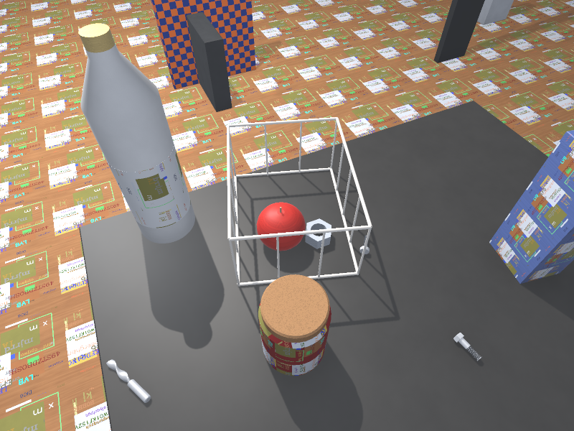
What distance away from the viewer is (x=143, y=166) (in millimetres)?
478

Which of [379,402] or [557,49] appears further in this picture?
[557,49]

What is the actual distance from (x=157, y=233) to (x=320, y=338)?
1.009ft

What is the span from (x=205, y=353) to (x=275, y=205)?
0.734 feet

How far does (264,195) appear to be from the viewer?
0.67 metres

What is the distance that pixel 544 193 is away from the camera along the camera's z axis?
0.48m

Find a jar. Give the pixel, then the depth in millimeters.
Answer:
(294, 324), 394 millimeters

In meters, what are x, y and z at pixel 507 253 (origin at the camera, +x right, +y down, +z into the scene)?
(0.326, 0.057, 0.567)

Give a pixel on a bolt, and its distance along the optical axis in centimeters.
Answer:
(466, 345), 48.9 centimeters

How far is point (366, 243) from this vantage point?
0.50 meters

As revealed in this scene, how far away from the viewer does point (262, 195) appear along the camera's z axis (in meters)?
0.67

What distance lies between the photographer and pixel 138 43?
2.26m

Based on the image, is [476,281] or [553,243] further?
[476,281]

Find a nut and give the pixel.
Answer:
(316, 239)

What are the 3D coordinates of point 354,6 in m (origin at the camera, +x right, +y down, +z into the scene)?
(0.454, -1.396, 2.572)

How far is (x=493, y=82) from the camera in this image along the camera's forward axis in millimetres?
1988

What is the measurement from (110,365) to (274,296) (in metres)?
0.24

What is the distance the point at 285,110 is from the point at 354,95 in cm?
36.5

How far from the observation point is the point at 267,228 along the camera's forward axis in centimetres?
54.9

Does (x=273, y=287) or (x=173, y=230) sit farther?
(x=173, y=230)
